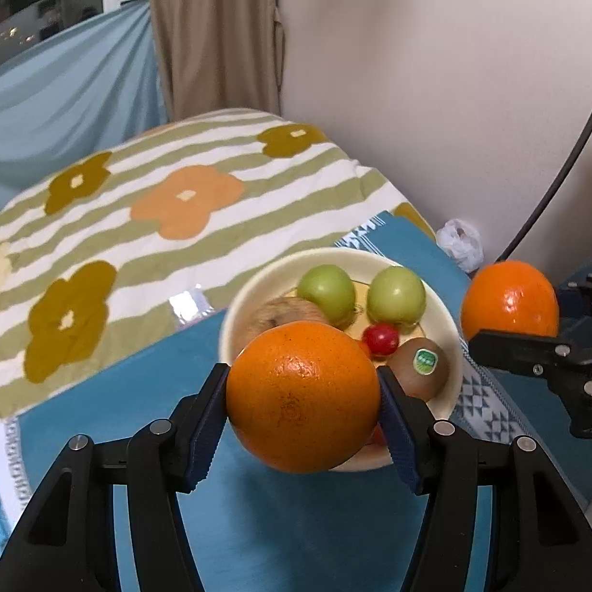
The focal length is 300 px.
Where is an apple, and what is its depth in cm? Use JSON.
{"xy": [397, 294], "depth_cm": 23.7}
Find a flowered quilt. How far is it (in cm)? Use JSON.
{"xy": [66, 285], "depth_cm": 49.3}
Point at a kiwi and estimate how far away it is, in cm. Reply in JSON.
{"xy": [419, 363], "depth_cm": 20.7}
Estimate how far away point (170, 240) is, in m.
0.588
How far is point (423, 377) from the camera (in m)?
0.202
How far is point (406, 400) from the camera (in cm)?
9.0
